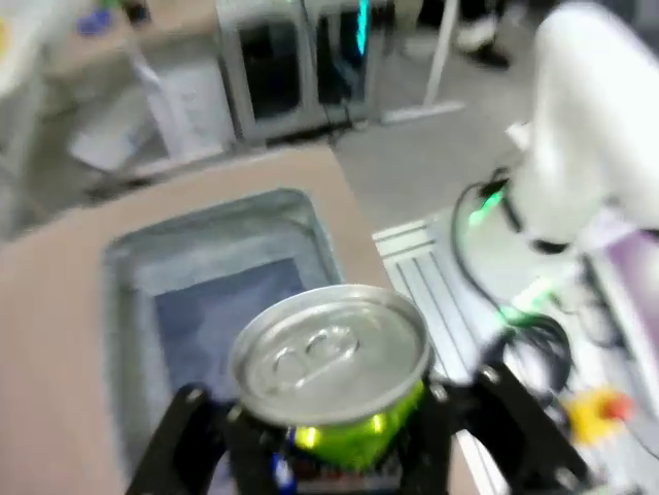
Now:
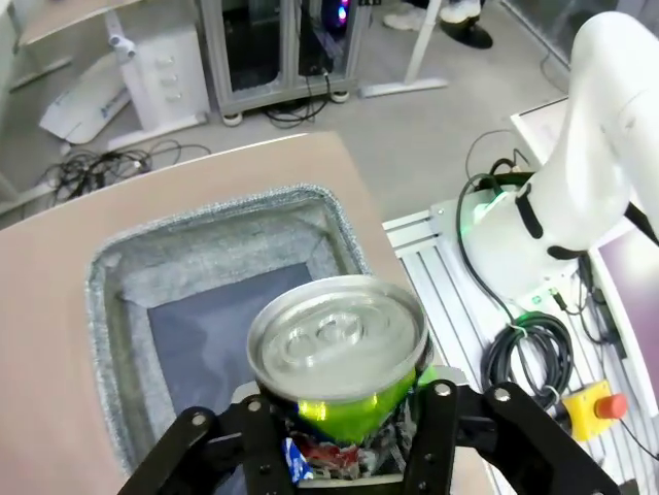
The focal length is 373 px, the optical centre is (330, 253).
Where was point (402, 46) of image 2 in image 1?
[422, 74]
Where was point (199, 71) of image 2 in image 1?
[222, 102]
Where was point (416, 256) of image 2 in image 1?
[412, 261]
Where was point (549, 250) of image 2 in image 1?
[535, 245]
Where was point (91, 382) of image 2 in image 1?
[101, 361]
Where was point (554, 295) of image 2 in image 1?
[550, 295]
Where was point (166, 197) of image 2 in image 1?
[176, 205]
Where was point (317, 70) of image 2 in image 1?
[336, 98]
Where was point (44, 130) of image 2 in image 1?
[74, 158]
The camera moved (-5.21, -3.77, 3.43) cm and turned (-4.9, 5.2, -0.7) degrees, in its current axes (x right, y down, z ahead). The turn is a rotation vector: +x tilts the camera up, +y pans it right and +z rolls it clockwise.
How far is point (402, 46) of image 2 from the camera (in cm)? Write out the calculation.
Match in image 1: (422, 74)
Lens distortion: too large to triangulate
Depth ≈ 183.0 cm
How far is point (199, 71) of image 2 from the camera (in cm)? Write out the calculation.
Match in image 1: (222, 102)
Lens distortion: too large to triangulate
Depth ≈ 127.4 cm
